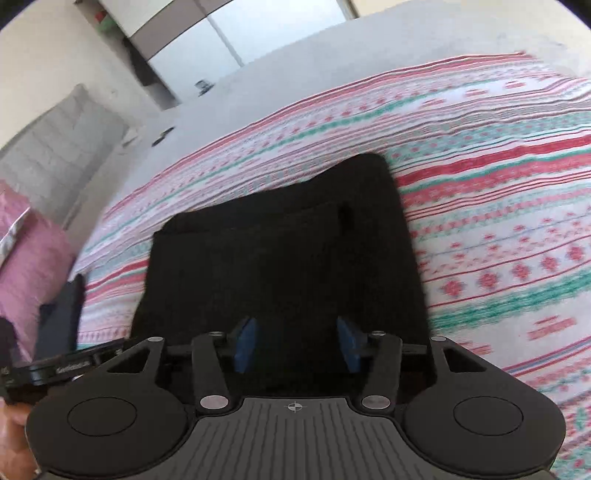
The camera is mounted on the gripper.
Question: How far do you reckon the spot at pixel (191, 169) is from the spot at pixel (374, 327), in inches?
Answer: Somewhere around 18.7 inches.

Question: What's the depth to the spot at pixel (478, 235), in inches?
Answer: 6.8 inches.

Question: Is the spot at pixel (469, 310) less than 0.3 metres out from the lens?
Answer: yes

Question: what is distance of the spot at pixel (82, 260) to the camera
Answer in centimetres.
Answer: About 59.1 centimetres from the camera.

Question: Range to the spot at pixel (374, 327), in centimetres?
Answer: I'd estimate 15.9 centimetres.

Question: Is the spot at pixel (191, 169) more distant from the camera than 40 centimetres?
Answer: yes

